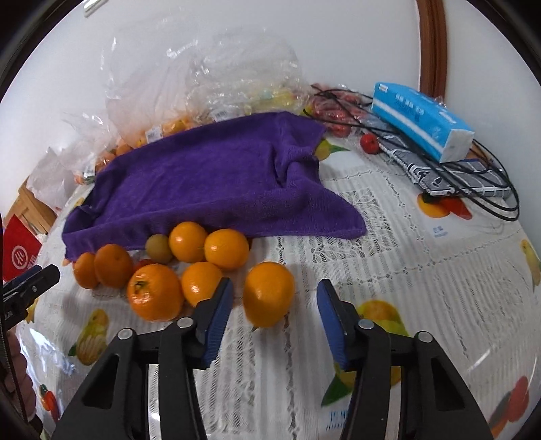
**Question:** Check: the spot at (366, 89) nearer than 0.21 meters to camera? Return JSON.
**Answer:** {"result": false}

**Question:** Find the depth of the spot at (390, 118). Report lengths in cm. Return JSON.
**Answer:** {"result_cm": 24.9}

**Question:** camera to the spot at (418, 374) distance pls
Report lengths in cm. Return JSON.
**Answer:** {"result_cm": 4.5}

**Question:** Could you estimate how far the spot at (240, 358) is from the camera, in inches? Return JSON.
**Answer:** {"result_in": 4.5}

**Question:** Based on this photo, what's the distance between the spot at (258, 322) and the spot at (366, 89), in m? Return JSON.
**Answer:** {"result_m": 0.540}

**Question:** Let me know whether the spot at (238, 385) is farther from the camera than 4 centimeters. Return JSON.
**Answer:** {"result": true}

